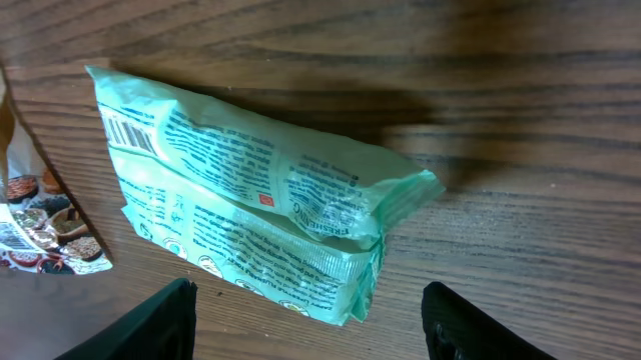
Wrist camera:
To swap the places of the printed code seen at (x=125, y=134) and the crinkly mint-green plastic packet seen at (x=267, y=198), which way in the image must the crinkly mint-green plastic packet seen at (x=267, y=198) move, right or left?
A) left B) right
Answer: A
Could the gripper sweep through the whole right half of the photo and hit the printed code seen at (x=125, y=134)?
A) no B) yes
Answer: A
